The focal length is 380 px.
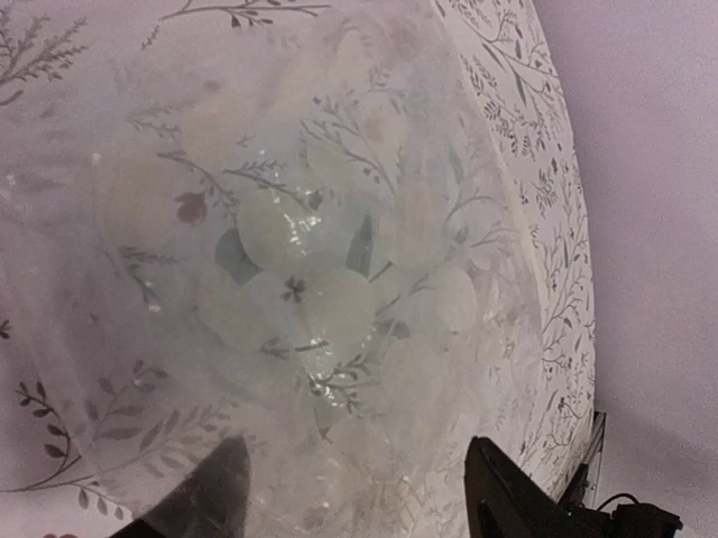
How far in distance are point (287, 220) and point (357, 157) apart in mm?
49

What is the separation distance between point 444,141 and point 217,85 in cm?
13.9

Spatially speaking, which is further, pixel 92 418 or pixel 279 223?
pixel 279 223

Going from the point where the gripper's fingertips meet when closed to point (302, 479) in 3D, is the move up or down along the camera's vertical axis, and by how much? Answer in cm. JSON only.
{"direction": "down", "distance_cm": 3.8}

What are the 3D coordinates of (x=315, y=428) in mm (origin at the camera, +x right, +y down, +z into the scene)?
(-16, 68, 148)

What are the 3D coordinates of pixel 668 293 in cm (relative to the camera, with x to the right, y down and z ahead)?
(42.1, 3.9, 39.5)

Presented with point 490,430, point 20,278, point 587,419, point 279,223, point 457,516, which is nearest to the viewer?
point 20,278

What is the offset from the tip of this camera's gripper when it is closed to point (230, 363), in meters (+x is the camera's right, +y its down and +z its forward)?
(-0.044, -0.017, 0.032)

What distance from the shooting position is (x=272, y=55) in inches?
5.55

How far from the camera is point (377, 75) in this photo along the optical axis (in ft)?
0.593

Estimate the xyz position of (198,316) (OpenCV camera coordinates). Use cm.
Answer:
(-5.2, 1.8, 12.0)

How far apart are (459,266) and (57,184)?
0.199 metres

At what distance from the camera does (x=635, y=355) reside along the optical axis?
440 mm

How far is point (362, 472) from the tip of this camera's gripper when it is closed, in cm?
8.4

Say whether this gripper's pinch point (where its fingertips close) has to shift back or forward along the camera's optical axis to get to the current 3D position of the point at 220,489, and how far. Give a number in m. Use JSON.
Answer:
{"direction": "back", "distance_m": 0.021}

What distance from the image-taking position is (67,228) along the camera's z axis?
9.2 centimetres

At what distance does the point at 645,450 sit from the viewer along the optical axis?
44.0 cm

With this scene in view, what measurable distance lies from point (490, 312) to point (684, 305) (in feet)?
1.238

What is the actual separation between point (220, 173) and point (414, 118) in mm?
118

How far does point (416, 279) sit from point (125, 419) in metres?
0.146

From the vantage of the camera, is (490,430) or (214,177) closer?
(214,177)

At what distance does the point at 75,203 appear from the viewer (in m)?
0.094

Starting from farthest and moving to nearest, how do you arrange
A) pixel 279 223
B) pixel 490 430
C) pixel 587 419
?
pixel 587 419 → pixel 490 430 → pixel 279 223

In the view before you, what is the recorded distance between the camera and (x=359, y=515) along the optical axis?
16.0cm

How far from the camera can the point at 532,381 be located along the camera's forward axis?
0.288 meters

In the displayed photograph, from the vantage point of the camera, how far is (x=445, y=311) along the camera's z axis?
20.8 cm

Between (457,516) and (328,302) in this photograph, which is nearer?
(328,302)
